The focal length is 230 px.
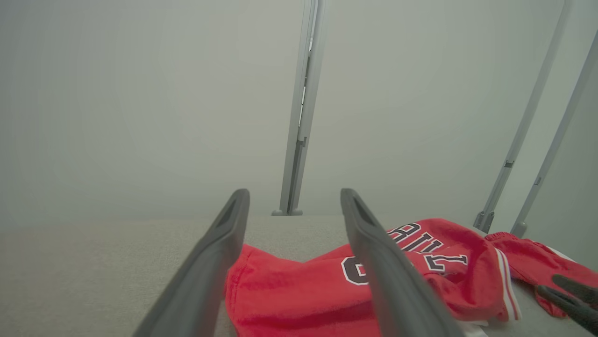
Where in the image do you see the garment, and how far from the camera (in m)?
(303, 295), 0.244 m

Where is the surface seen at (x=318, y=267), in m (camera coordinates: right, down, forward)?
(0.022, 0.104, 0.271)

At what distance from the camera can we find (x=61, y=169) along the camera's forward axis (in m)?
0.583

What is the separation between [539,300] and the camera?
1.085 ft

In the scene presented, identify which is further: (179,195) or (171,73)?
(179,195)

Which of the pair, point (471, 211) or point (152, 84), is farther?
point (471, 211)

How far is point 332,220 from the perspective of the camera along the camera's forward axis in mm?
513

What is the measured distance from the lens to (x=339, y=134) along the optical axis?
0.774 m

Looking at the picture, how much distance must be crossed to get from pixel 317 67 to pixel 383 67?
220mm

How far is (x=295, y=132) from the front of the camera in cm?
73.2

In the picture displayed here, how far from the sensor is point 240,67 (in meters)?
0.623

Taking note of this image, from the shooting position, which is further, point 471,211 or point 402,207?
point 471,211

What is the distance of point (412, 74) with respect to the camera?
0.762 m

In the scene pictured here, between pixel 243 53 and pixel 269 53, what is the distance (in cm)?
7.1

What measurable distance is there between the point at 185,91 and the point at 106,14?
0.233 m

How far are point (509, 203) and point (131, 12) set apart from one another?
1595 millimetres

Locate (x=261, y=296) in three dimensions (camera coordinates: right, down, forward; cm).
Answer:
(-4.0, 12.5, 24.3)

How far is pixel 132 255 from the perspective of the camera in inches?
12.55
